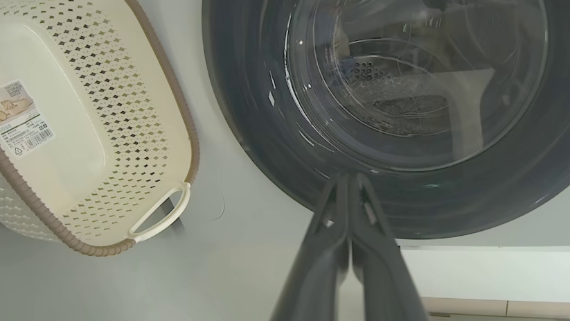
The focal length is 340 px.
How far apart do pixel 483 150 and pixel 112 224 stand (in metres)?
0.442

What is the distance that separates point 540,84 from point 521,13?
0.264ft

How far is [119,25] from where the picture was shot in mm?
435

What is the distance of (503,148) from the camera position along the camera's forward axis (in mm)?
362

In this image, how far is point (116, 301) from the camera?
566 millimetres

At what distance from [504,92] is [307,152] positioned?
0.249 metres

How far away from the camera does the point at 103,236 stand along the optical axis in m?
0.407

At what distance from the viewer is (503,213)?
0.369 m

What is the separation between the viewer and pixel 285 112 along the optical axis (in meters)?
0.428

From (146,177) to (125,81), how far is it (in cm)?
13.1

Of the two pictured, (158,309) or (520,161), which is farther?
(158,309)

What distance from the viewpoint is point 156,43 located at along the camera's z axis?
449 millimetres

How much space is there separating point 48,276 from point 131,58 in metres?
0.287

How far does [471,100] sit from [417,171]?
11.0 centimetres

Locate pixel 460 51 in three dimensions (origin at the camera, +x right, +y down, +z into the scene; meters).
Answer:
(0.208, -0.127, 0.364)

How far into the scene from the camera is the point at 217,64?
0.405 m

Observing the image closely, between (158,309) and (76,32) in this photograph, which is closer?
(76,32)

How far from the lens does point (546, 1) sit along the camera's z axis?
284 mm

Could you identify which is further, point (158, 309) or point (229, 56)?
point (158, 309)

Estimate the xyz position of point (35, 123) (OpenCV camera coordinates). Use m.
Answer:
(-0.296, -0.046, 0.448)

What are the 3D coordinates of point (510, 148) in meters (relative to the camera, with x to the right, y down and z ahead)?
(0.259, -0.012, 0.357)
